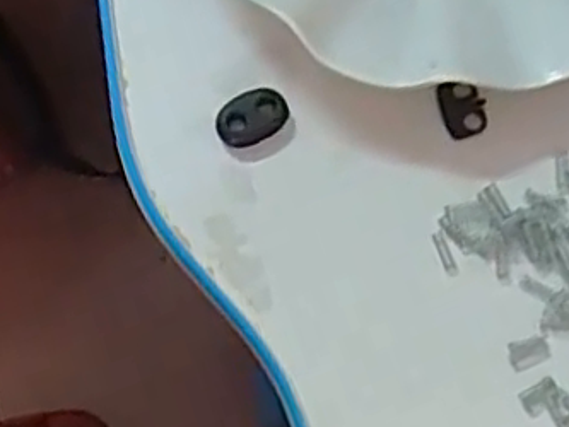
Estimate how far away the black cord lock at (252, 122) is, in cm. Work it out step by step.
Endpoints: (218, 136), (285, 99)
True size: about 2.3 cm
Size in pixels = sqrt((285 - 218)^2 + (136 - 99)^2) = 77 px
Focal length: about 1040 px
Depth = focal length * true size / size in pixels = 1040 * 2.3 / 77 = 31.1 cm
